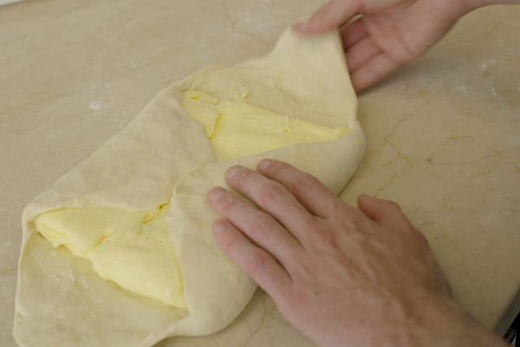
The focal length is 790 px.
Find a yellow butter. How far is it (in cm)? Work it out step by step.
Position in the image: (146, 230)
Opposite edges: (92, 264), (284, 115)
Size in the image = sqrt((284 - 92)**2 + (264 - 115)**2) = 243 px
True size ~ 20.5 cm
Depth = focal length * true size / size in the image = 790 * 20.5 / 243 = 66.6 cm
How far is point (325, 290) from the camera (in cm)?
61.2
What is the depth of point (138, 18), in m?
0.99
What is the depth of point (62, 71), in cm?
91.1
